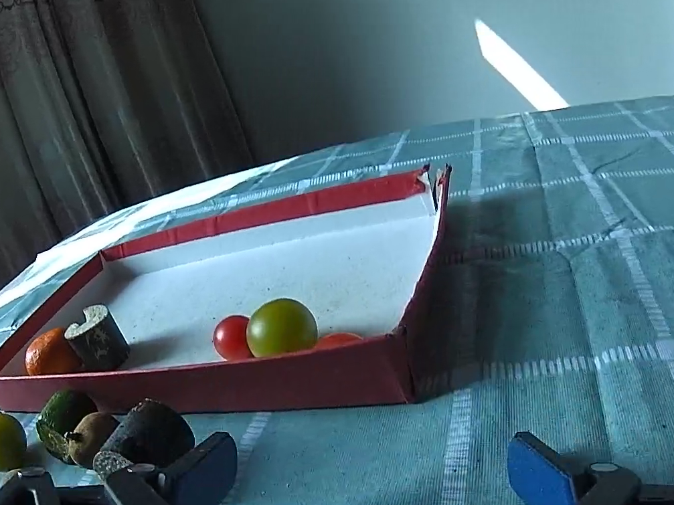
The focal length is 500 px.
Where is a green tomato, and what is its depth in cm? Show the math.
Position in the image: (283, 325)
Opposite edges: (246, 332), (314, 320)
Span in the image = √((314 - 246)² + (332 - 320)²) = 69 px
Actual span ≈ 3.2 cm
Distance from the camera = focal length × actual span / span in the image = 500 × 3.2 / 69 = 23.2 cm
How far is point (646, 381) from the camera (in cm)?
17.0
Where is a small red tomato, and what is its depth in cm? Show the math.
Position in the image: (331, 340)
Opposite edges: (316, 343), (358, 335)
Span in the image = √((358 - 316)² + (343 - 335)²) = 43 px
Actual span ≈ 1.8 cm
Distance from the camera = focal length × actual span / span in the image = 500 × 1.8 / 43 = 20.9 cm
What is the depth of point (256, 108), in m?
1.28
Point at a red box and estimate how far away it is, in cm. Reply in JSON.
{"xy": [353, 249], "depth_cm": 33.3}
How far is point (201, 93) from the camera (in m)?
1.25
